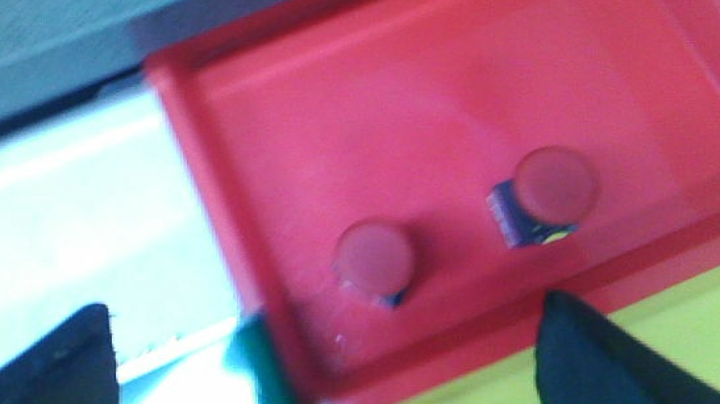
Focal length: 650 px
1. please estimate depth for the red tray near (386,96)
Measure in cm. No need to be exact. Write numbers in words.
forty centimetres
2. Could you tell me how far to the left or right the red button near (556,182) is from the fingers (cm)? No need to be exact. Write numbers in words.
ten centimetres to the right
3. Going 8 centimetres along the direction the fingers point: short of the red button near (556,182) still? True or false?
true
4. lateral offset of the red tray near (386,96) from the gripper fingers (cm)? No need to be exact. Write numbers in words.
three centimetres to the right
